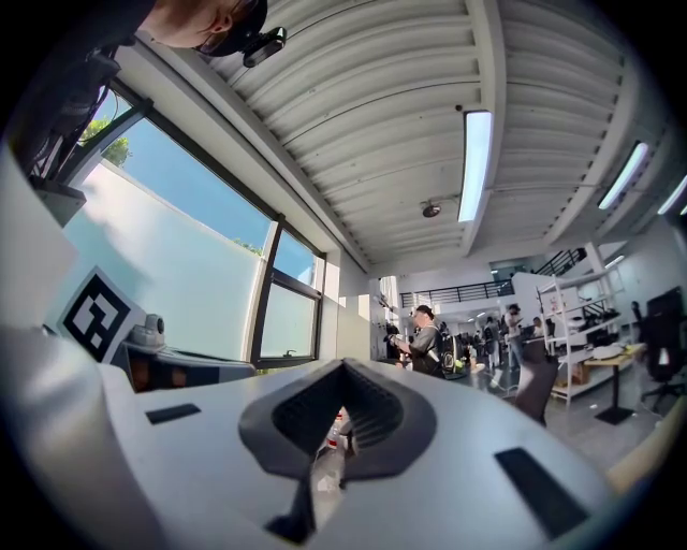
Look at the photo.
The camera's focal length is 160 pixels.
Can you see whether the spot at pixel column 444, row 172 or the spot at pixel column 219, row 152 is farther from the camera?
the spot at pixel column 444, row 172

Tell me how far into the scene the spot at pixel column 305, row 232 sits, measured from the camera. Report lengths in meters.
about 1.9 m

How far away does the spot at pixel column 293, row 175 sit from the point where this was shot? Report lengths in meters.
about 1.3 m

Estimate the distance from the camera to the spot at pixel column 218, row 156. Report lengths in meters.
about 0.9 m

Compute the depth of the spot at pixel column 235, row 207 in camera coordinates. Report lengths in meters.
about 1.2 m

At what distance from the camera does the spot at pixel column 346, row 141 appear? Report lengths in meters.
about 1.1 m

